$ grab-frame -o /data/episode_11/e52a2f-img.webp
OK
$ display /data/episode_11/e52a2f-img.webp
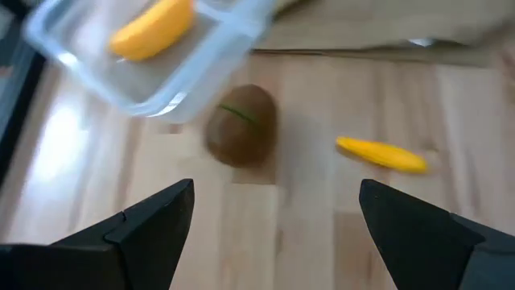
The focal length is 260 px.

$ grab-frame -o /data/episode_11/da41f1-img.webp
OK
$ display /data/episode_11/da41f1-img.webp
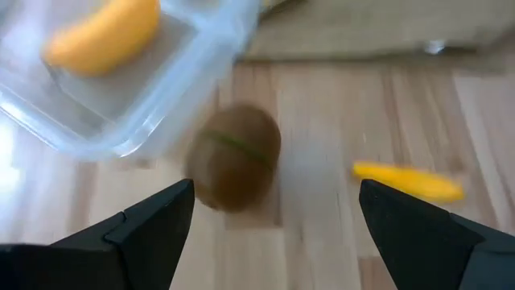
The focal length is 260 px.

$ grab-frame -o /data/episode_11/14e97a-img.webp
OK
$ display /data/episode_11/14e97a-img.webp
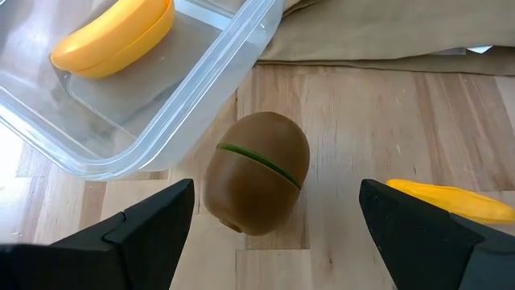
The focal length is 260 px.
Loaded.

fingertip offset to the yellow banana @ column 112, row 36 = 11.0 cm to the left, 6.6 cm up, 9.4 cm forward
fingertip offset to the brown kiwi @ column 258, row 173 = 1.1 cm to the left, 0.1 cm up, 1.6 cm forward
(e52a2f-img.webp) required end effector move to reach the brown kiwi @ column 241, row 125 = 2.3 cm to the left, 0.6 cm up, 8.5 cm forward
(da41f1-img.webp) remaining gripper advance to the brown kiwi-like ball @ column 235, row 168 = 3.1 cm
